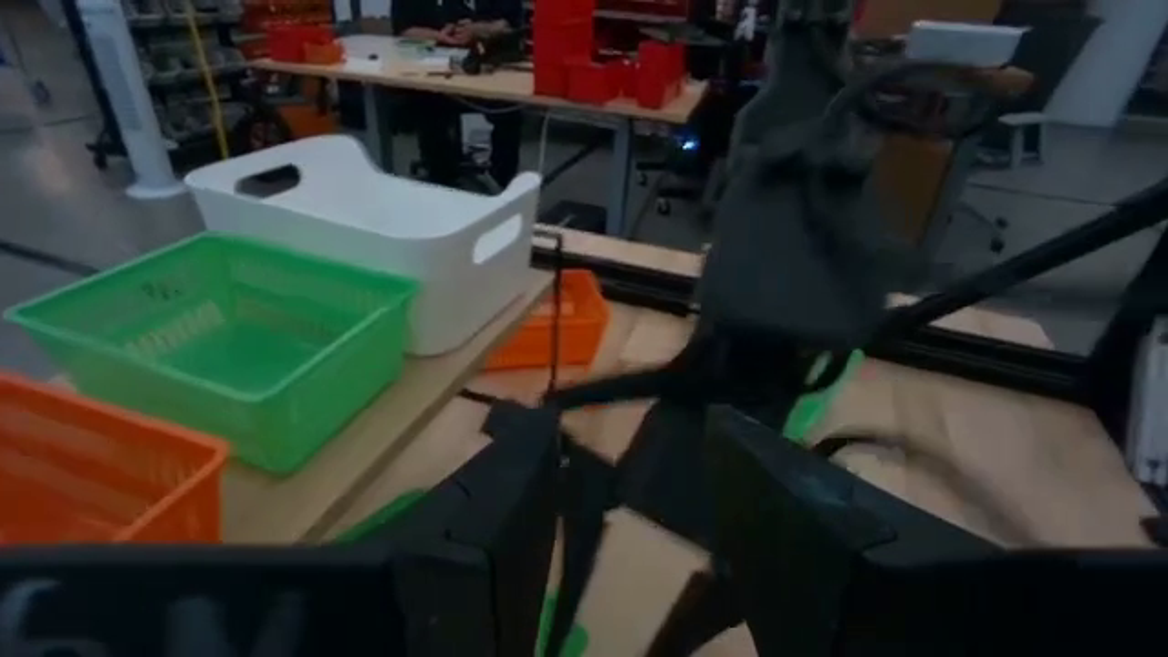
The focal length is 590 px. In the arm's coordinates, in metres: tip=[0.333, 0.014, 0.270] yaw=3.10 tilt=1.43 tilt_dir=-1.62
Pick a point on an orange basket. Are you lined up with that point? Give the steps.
Orange basket: at (112, 473)
Spot straight below the gripper: below the image
Offset right in the image ~ -0.187 m
Offset up in the image ~ 0.084 m
Image right, in the arm's axes = (cos(yaw), sin(yaw)) = (cos(3.10), sin(3.10)) = (-0.999, 0.042)
Image up, in the arm's axes = (-sin(yaw), cos(yaw)) = (-0.042, -0.999)
Move = offset right * image right + offset up * image up = -0.187 * (-0.999, 0.042) + 0.084 * (-0.042, -0.999) = (0.183, -0.092) m
Target = tip + move = (0.333, 0.014) + (0.183, -0.092) = (0.516, -0.078) m
Length of the move = sqrt(0.183**2 + (-0.092)**2) = 0.205 m
Lined up (within 0.02 m)? 0.205 >= 0.02, so no
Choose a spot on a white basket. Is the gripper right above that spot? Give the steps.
White basket: at (468, 225)
Spot straight below the gripper: below the image
Offset right in the image ~ -0.072 m
Offset up in the image ~ 0.217 m
Image right, in the arm's axes = (cos(yaw), sin(yaw)) = (cos(3.10), sin(3.10)) = (-0.999, 0.042)
Image up, in the arm's axes = (-sin(yaw), cos(yaw)) = (-0.042, -0.999)
Move = offset right * image right + offset up * image up = -0.072 * (-0.999, 0.042) + 0.217 * (-0.042, -0.999) = (0.063, -0.220) m
Target = tip + move = (0.333, 0.014) + (0.063, -0.220) = (0.396, -0.206) m
Length of the move = sqrt(0.063**2 + (-0.220)**2) = 0.229 m
Lined up (within 0.02 m)? 0.229 >= 0.02, so no
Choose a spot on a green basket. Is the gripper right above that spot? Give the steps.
Green basket: at (232, 336)
Spot straight below the gripper: below the image
Offset right in the image ~ -0.220 m
Offset up in the image ~ 0.227 m
Image right, in the arm's axes = (cos(yaw), sin(yaw)) = (cos(3.10), sin(3.10)) = (-0.999, 0.042)
Image up, in the arm's axes = (-sin(yaw), cos(yaw)) = (-0.042, -0.999)
Move = offset right * image right + offset up * image up = -0.220 * (-0.999, 0.042) + 0.227 * (-0.042, -0.999) = (0.210, -0.236) m
Target = tip + move = (0.333, 0.014) + (0.210, -0.236) = (0.543, -0.222) m
Length of the move = sqrt(0.210**2 + (-0.236)**2) = 0.316 m
Lined up (within 0.02 m)? 0.316 >= 0.02, so no
